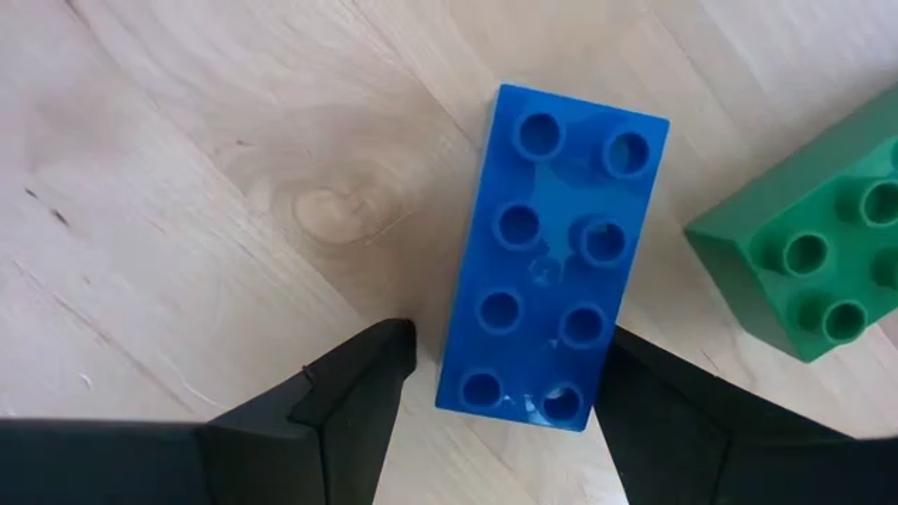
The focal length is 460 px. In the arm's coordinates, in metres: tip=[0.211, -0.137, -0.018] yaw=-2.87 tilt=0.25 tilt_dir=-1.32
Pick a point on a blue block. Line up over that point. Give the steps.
Blue block: at (550, 316)
Going straight down, the gripper lands at: (495, 336)
Error right in the image ~ 0.008 m
Error up in the image ~ 0.010 m
Image right, in the arm's axes = (cos(yaw), sin(yaw)) = (cos(-2.87), sin(-2.87)) = (-0.963, -0.268)
Image up, in the arm's axes = (-sin(yaw), cos(yaw)) = (0.268, -0.963)
Move = error right * image right + error up * image up = 0.008 * (-0.963, -0.268) + 0.010 * (0.268, -0.963) = (-0.005, -0.012) m
New position = tip + move = (0.211, -0.137) + (-0.005, -0.012) = (0.206, -0.149) m
Length of the move = sqrt((-0.005)**2 + (-0.012)**2) = 0.013 m
Lined up already (within 0.02 m)? 0.013 < 0.02, so yes
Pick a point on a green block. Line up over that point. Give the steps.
Green block: at (814, 244)
Going straight down, the gripper lands at: (495, 336)
Error right in the image ~ 0.059 m
Error up in the image ~ 0.023 m
Image right, in the arm's axes = (cos(yaw), sin(yaw)) = (cos(-2.87), sin(-2.87)) = (-0.963, -0.268)
Image up, in the arm's axes = (-sin(yaw), cos(yaw)) = (0.268, -0.963)
Move = error right * image right + error up * image up = 0.059 * (-0.963, -0.268) + 0.023 * (0.268, -0.963) = (-0.051, -0.038) m
New position = tip + move = (0.211, -0.137) + (-0.051, -0.038) = (0.160, -0.175) m
Length of the move = sqrt((-0.051)**2 + (-0.038)**2) = 0.064 m
Lined up already (within 0.02 m)? 0.064 >= 0.02, so no
